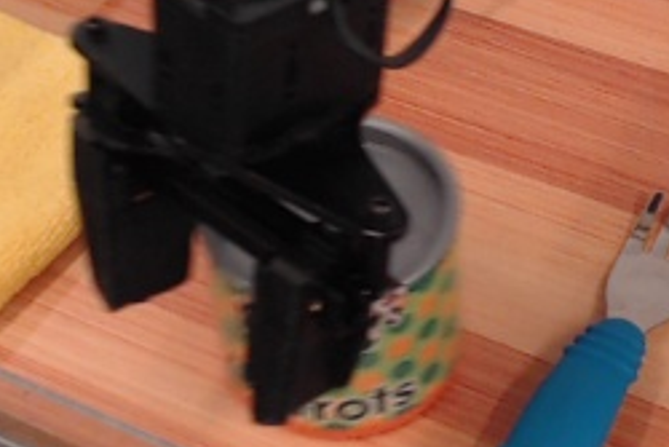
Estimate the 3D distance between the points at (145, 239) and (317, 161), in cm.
7.2
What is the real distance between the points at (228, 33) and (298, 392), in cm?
8.2
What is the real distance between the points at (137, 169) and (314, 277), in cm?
6.7
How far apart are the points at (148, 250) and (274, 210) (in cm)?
5.4
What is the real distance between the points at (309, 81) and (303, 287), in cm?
4.5
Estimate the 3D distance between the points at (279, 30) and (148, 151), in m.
0.058
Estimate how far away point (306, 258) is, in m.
0.338
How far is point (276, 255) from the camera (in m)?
0.339
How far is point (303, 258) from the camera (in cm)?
33.8
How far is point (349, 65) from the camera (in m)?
0.355
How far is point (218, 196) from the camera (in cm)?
36.0
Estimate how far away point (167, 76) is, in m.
0.345
